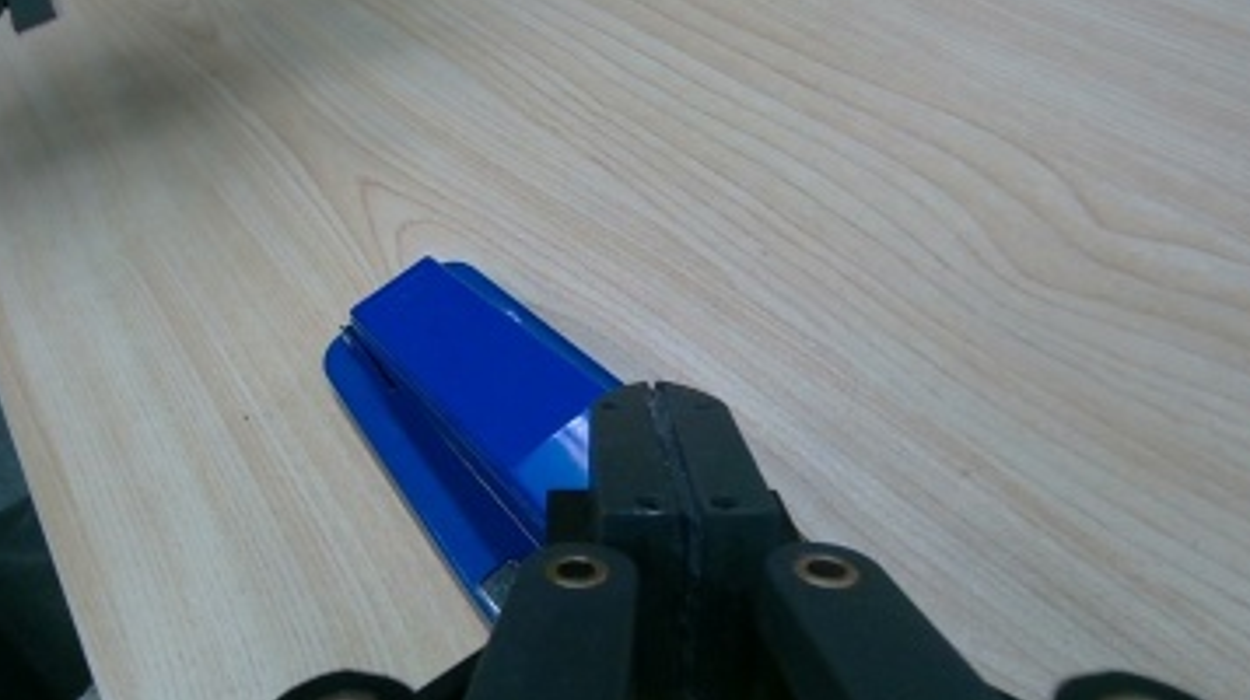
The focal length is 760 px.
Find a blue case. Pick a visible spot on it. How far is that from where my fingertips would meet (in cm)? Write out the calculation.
Where the fingertips would meet: pixel (646, 442), depth ≈ 11.2 cm
Blue case: pixel (467, 390), depth ≈ 16.6 cm
Forward = object depth − fingertip depth = 16.6 − 11.2 = 5.4 cm
Right of the fingertips ≈ -3.5 cm
Down from the fingertips ≈ -0.8 cm
Total distance = √(forward² + right² + down²) = √(5.4² + (-3.5)² + (-0.8)²) = 6.5 cm
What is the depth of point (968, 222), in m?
0.19
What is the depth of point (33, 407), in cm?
22.3
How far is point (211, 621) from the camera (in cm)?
17.3
